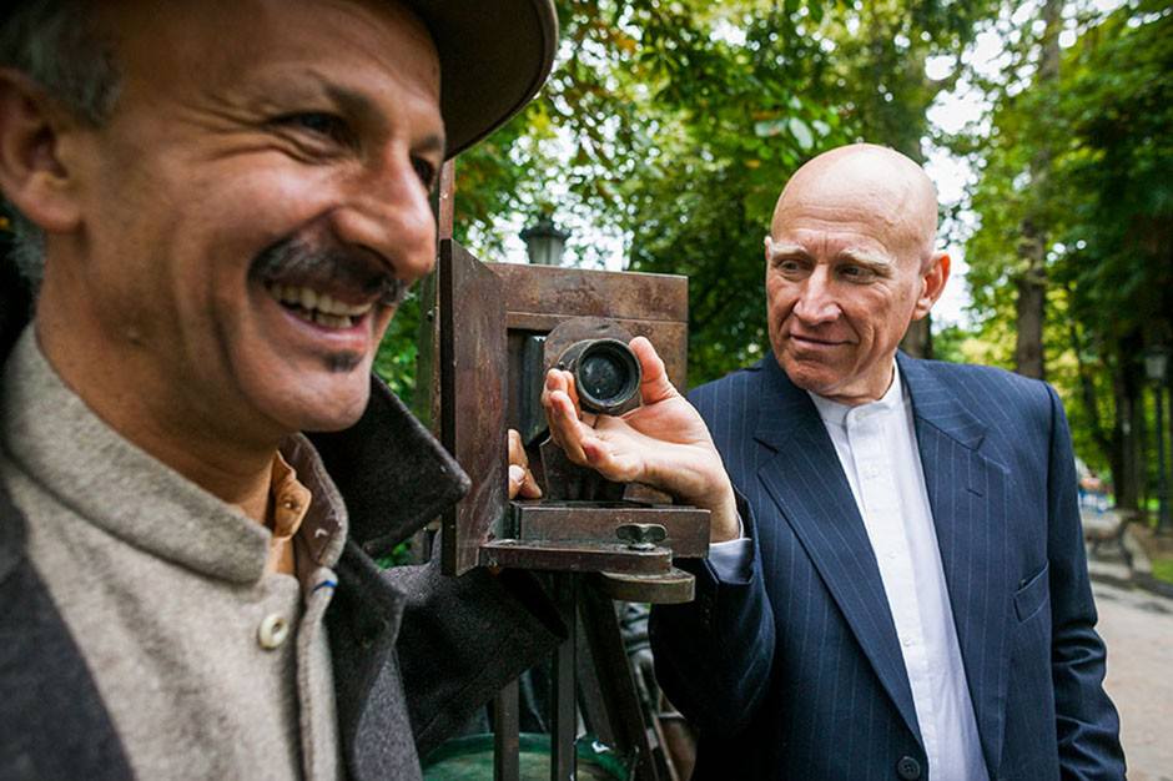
Q1. From the camera, how far is the black lens barrel?
a. 86 centimetres
b. 29 centimetres
c. 146 centimetres
d. 50 centimetres
A1. a.

Q2. Could you check which is nearer to the camera, the spot at pixel [816, 457] or the spot at pixel [80, 150]?
a. the spot at pixel [80, 150]
b. the spot at pixel [816, 457]
A2. a.

Q3. the depth at the spot at pixel [300, 382]?
a. 95 centimetres
b. 156 centimetres
c. 254 centimetres
d. 59 centimetres
A3. d.

Q4. From this vantage point, how far off is the spot at pixel [75, 217]?
a. 102 centimetres
b. 57 centimetres
A4. b.

Q5. How long would a straight line from the spot at pixel [80, 150] to the black lens barrel at [603, 374] be?
a. 71 centimetres
b. 217 centimetres
c. 124 centimetres
d. 41 centimetres
A5. d.

